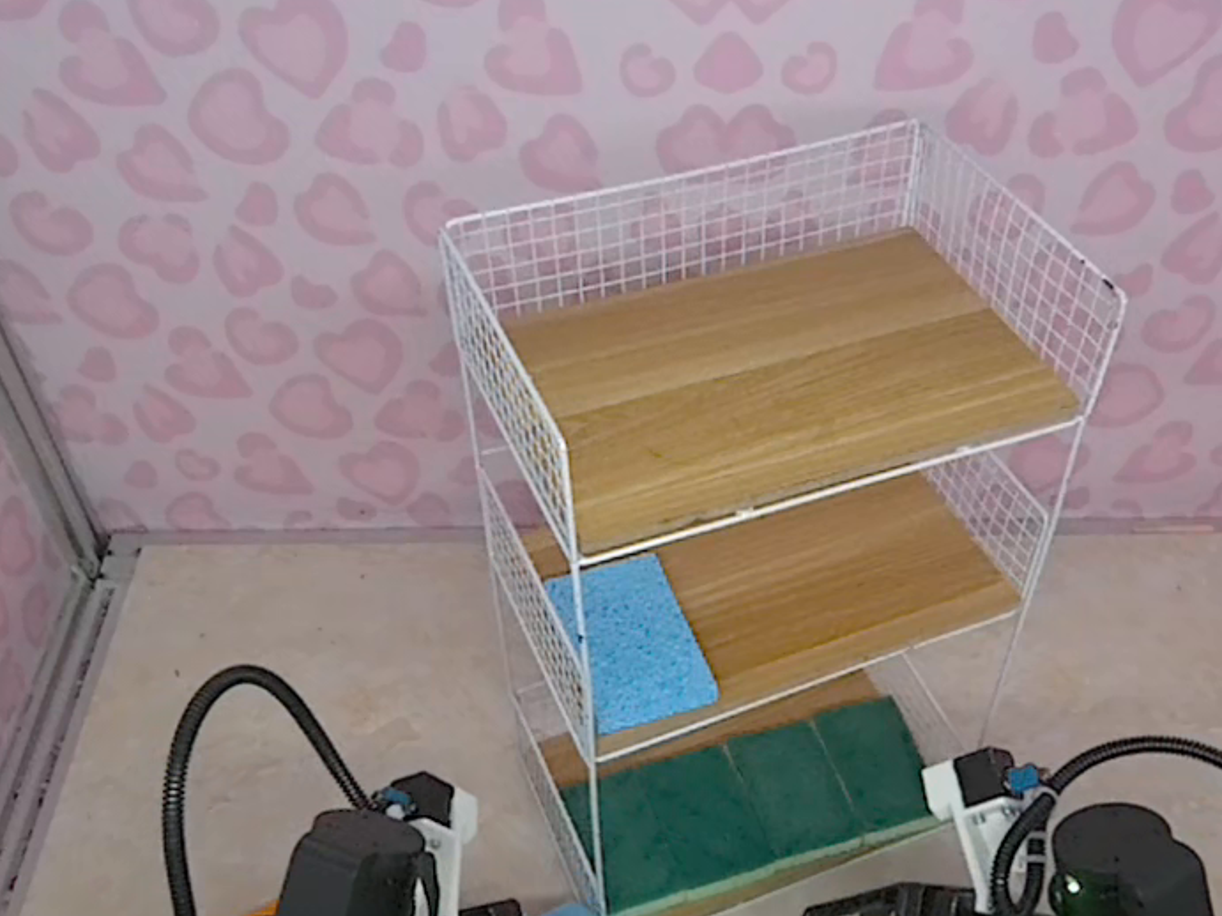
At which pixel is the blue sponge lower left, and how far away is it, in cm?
(644, 655), 80.4 cm
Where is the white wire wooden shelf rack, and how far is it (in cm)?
(752, 439), 70.0 cm
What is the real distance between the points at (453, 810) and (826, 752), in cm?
37.8
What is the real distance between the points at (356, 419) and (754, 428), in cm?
56.2
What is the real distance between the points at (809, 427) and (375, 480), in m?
0.62
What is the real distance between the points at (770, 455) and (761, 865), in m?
0.39
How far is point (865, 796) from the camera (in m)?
1.02
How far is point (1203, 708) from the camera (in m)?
1.11
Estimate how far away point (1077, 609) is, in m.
1.19
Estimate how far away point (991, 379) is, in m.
0.73
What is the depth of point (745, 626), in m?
0.83
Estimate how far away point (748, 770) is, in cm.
103.5
